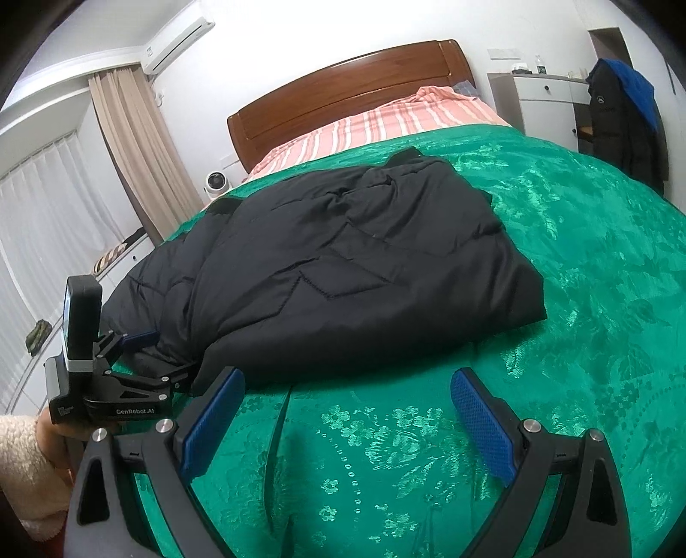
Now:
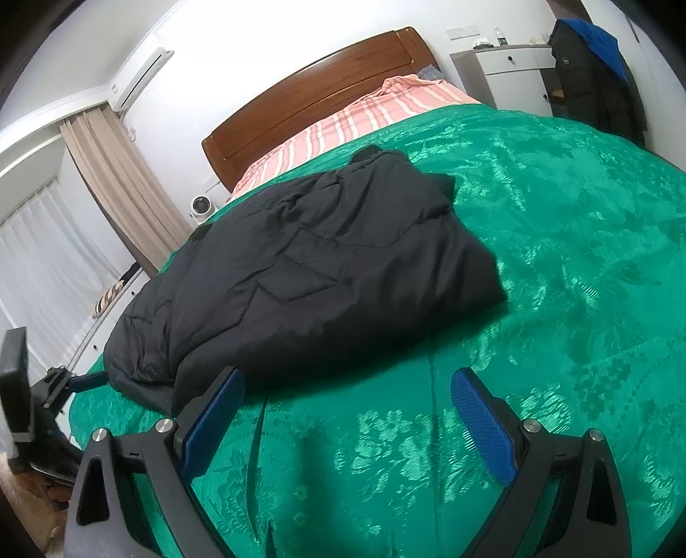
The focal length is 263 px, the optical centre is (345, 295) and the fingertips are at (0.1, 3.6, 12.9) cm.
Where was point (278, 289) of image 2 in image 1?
[324, 283]
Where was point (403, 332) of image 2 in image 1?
[451, 337]
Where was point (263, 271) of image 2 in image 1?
[307, 262]
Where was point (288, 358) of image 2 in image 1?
[334, 347]
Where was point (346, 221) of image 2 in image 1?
[397, 223]
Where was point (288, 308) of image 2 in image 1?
[335, 303]
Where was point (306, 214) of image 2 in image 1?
[354, 210]
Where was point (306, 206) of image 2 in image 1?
[354, 202]
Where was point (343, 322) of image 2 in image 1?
[398, 323]
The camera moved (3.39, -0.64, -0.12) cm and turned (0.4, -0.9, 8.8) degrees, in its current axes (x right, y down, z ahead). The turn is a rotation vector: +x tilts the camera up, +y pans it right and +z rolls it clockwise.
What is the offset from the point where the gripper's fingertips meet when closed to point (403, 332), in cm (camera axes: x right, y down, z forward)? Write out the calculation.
In image 1: (451, 337)
Lens distortion: too large to triangulate
Estimated depth ~ 13.5 cm
Right of the camera = (x - centre x) * depth / focal length = (403 - 345) * 13.5 / 263 = 3.0 cm
Down from the camera = (y - centre y) * depth / focal length = (332 - 295) * 13.5 / 263 = 1.9 cm
Offset = (right, down, depth) - fingertips = (3.0, 1.9, 13.5) - (0.1, 3.6, 12.9) = (2.9, -1.7, 0.6) cm
Between the fingers? maybe
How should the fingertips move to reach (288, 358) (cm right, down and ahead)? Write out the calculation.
In image 1: (334, 347)
Lens distortion: small
With the camera's turn undone = (334, 347) rotated by (-0.4, 0.9, -8.8) degrees = (346, 350)
Shift in x = 346 - 288 = 58 px
Pixels from centre = 346 - 345 = 1 px
Depth = (focal length * move right - pixels from centre * move ahead) / shift = (263 * 3.39 - 1 * (-0.12)) / 58 = (891.57 - (-0.12)) / 58 = 891.69 / 58 = 15.4 cm
Right of the camera ~ -3.5 cm
Down from the camera ~ 3.8 cm
Offset = (right, down, depth) - fingertips = (-3.5, 3.8, 15.4) - (0.1, 3.6, 12.9) = (-3.6, 0.2, 2.5) cm
Between the fingers? no
